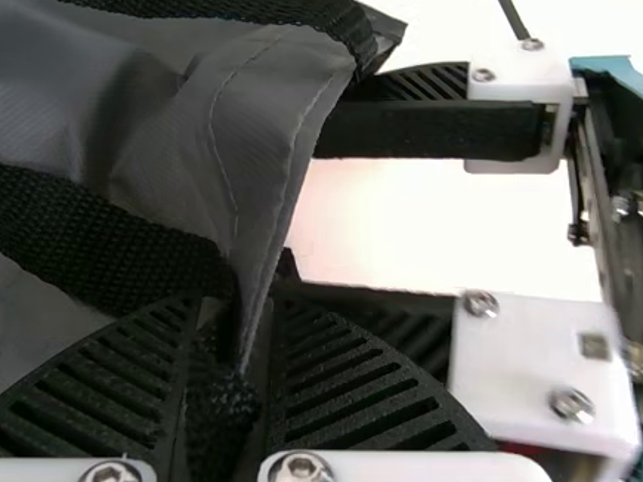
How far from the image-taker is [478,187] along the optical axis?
0.448 metres

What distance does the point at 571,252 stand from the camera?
0.474m

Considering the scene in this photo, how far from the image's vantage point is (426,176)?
42.7cm

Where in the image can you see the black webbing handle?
(70, 225)

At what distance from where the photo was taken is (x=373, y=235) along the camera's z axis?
390 mm

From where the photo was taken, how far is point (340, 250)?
374mm

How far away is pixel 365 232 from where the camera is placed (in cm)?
38.8

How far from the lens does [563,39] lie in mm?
557
